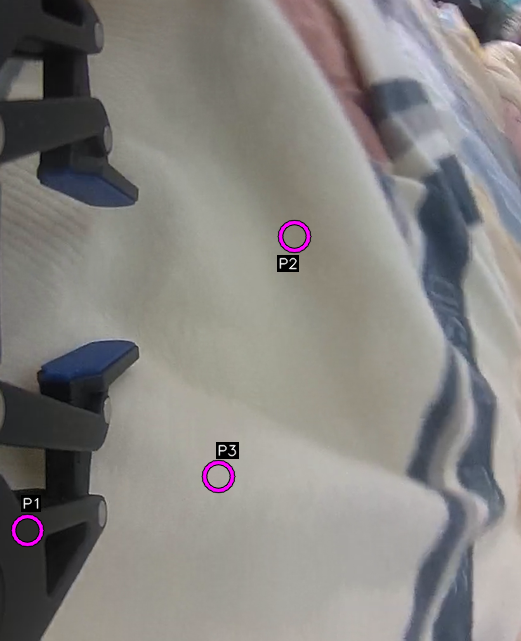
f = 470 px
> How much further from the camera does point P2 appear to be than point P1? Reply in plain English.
152 millimetres.
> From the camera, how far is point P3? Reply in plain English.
I'd say 158 millimetres.
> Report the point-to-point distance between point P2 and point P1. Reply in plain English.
Estimated: 176 millimetres.
